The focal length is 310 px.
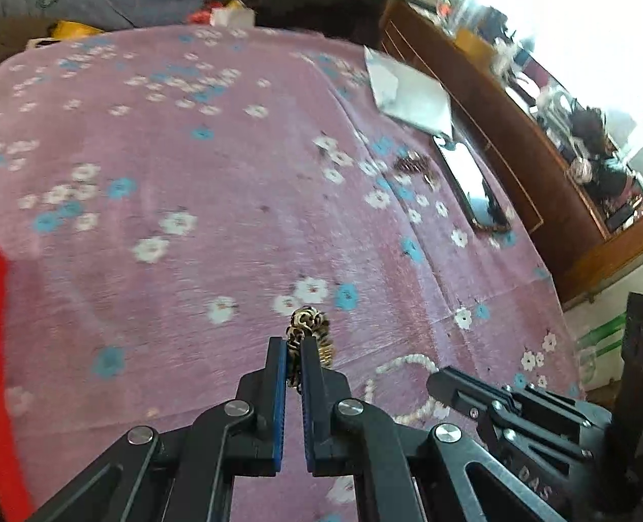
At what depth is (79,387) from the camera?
14.9cm

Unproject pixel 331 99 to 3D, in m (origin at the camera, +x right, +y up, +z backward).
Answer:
(0.017, 0.219, -0.384)

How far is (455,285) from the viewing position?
294mm

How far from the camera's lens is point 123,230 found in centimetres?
21.4

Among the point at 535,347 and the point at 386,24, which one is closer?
the point at 535,347

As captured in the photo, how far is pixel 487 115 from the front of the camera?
1.820 feet

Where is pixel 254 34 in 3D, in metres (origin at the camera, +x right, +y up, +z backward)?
(-0.106, 0.394, -0.429)

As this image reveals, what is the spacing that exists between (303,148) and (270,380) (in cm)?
27.7

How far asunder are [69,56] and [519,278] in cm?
74.4

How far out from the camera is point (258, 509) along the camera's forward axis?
152 mm

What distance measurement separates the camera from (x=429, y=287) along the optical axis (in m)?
0.280

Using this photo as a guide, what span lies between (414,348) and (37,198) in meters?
0.365

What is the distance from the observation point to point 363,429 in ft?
0.231

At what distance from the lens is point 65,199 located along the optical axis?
0.674 ft

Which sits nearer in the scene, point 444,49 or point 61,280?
point 61,280

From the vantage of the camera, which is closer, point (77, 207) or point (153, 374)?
point (153, 374)

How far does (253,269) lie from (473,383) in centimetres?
17.4
